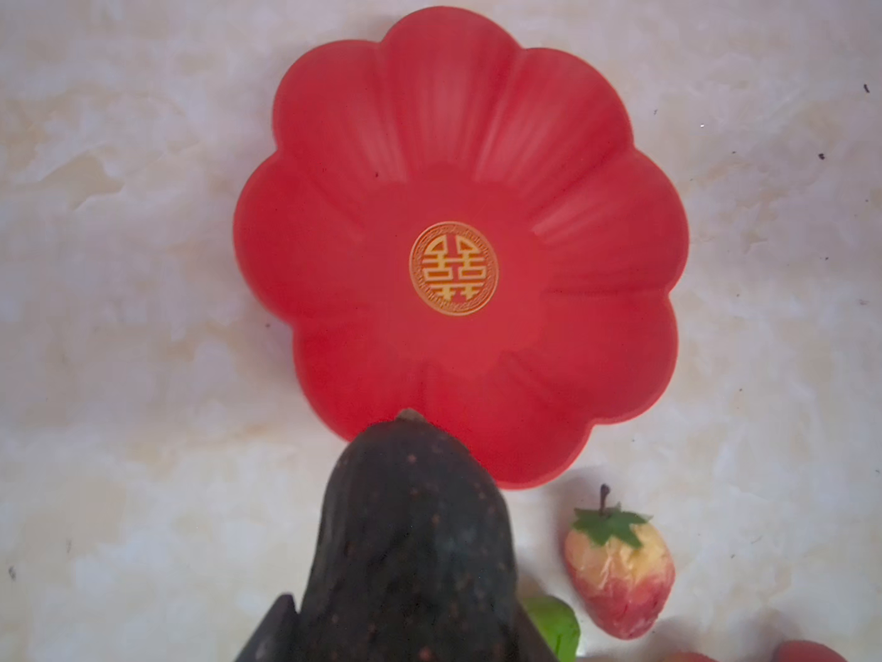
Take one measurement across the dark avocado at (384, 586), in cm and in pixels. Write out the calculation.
Actual size ≈ 3.8 cm
Edges: (307, 586), (515, 586)
Size in pixels = 515 - 307 = 208 px
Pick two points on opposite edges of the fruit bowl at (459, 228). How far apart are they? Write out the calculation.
Actual size ≈ 23.6 cm
Edges: (250, 177), (670, 305)
Size in pixels = √((670 - 250)² + (305 - 177)²) = 439 px
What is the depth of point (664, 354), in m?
0.23
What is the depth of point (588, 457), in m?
0.27
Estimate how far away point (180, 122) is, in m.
0.26
